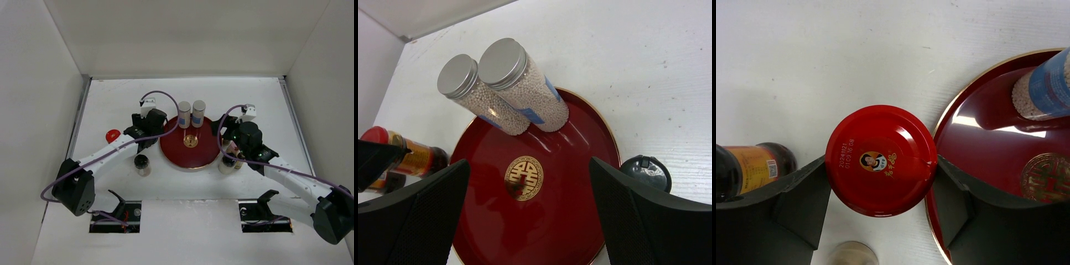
<question>For this image, determine the depth of the red-capped jar located at <880, 160>.</question>
<answer>12.4cm.</answer>
<question>What's the straight distance from the red-capped jar located at <880, 160> over to the point at <1028, 38>?</question>
<answer>26.2cm.</answer>
<question>Distance of the point at <952, 38> from the lens?</question>
<answer>27.1cm.</answer>
<question>Compute the depth of the point at <809, 151> in camera coordinates.</question>
<answer>28.0cm.</answer>
<question>The point at <890, 117> from the point at <952, 38>, distance?</question>
<answer>20.1cm.</answer>
<question>If I'm looking through this camera, how far away is the point at <833, 196>?</question>
<answer>27.5cm.</answer>
<question>Which is nearer to the camera, would you say: the point at <890, 117> or the point at <1028, 38>?</question>
<answer>The point at <890, 117>.</answer>
